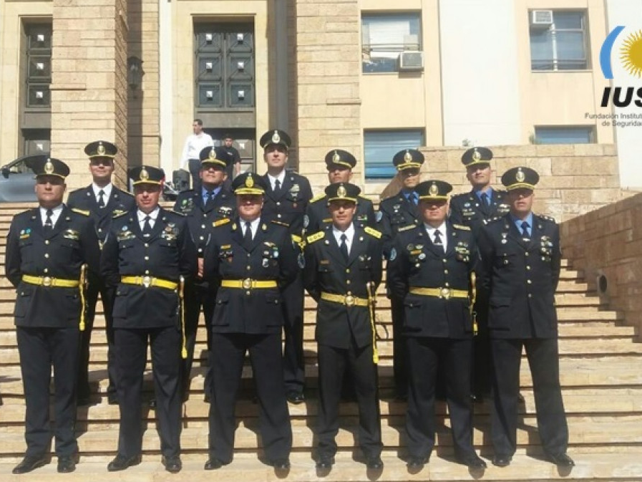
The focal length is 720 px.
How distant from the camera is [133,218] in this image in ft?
17.4

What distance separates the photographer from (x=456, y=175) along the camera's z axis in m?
10.5

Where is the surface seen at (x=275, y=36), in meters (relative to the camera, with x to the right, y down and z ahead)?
(-1.14, -5.16, 18.16)

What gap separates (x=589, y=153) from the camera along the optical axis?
10.2m

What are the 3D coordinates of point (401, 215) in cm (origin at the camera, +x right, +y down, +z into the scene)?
(70, -23, 638)

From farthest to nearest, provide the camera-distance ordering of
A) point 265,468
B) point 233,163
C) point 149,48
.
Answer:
point 149,48 > point 233,163 > point 265,468

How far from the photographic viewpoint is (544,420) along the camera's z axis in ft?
17.2

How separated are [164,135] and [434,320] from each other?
13.8 metres

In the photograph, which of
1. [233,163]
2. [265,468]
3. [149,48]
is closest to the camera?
[265,468]

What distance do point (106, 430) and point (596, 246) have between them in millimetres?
5920

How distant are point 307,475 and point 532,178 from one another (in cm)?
268

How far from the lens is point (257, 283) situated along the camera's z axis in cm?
517

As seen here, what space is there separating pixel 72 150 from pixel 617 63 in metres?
13.3

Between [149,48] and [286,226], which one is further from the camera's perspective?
[149,48]

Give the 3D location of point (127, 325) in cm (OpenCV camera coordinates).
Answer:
(-137, 60, 503)

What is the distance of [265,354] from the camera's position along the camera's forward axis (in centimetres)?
515

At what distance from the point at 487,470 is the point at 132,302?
2.73 meters

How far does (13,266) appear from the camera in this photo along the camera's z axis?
5.22 metres

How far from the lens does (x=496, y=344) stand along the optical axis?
17.4ft

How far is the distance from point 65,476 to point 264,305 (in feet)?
5.87

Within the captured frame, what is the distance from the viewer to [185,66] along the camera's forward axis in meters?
17.9

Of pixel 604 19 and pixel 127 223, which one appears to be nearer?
pixel 127 223

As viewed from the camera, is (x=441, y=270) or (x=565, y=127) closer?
(x=441, y=270)
